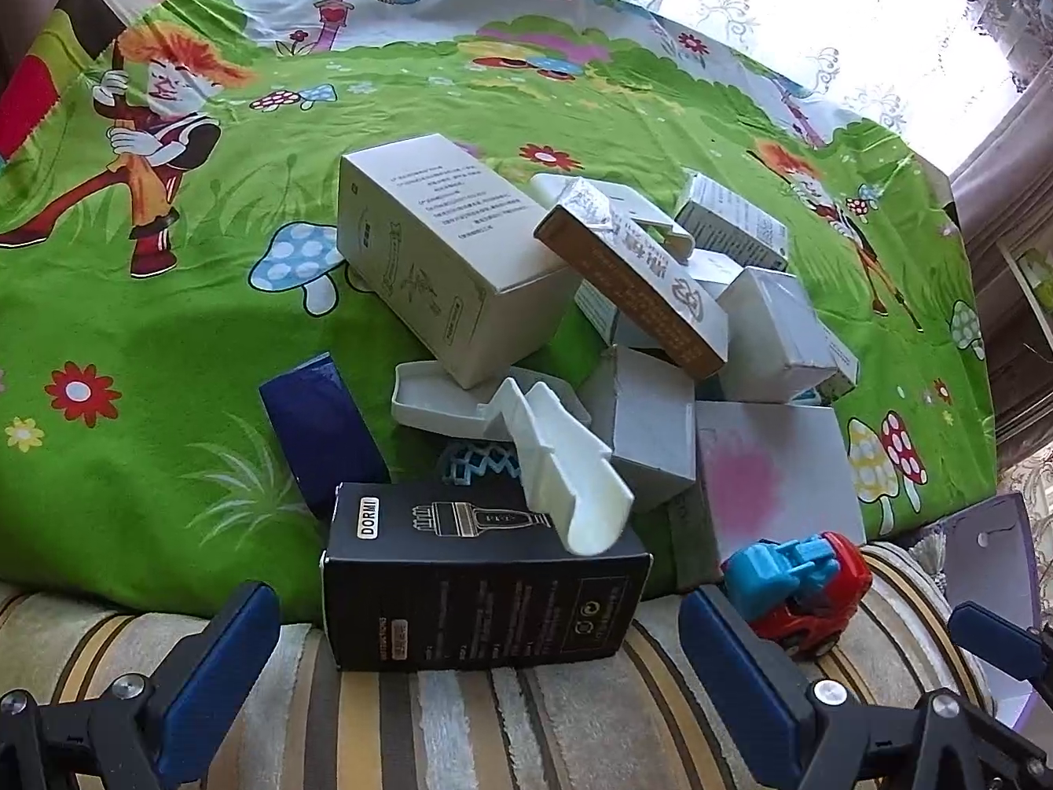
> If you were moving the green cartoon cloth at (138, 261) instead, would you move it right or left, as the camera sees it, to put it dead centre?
Right.
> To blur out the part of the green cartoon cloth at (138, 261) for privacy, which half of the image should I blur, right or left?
Left.
